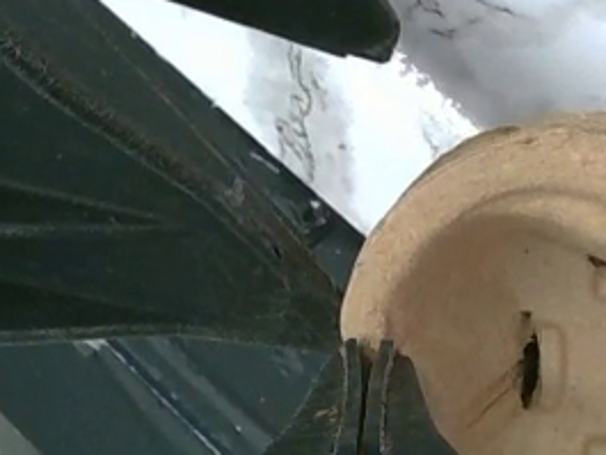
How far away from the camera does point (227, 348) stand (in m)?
0.312

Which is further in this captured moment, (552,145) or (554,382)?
(554,382)

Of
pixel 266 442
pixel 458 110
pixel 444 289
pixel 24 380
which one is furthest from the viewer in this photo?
pixel 24 380

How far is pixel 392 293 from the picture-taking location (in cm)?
14.3

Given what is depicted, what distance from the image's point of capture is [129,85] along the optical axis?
12.3cm

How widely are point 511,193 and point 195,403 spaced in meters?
0.211

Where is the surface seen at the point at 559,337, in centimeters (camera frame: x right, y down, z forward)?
(5.5, 2.4, 18.8)

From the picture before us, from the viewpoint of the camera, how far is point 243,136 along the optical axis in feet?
0.994

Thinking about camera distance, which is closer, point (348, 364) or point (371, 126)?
point (348, 364)

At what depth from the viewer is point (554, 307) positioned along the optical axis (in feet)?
0.611

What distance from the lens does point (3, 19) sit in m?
0.106

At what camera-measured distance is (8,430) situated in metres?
0.368

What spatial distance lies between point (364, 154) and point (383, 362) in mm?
142

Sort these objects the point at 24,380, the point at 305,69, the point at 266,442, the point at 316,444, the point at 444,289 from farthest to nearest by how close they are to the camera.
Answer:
the point at 24,380, the point at 266,442, the point at 305,69, the point at 444,289, the point at 316,444

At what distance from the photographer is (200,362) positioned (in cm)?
32.0

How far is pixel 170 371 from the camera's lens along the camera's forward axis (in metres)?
0.326

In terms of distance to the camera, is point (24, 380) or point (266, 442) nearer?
point (266, 442)

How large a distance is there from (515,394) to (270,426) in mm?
135

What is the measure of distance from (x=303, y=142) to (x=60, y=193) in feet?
0.503

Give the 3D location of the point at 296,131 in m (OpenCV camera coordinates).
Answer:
(-0.001, -0.030, 0.283)

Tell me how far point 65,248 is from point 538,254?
92 millimetres

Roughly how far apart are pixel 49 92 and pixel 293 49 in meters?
0.172

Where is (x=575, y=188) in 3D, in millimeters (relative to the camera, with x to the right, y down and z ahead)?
(41, -6, 131)
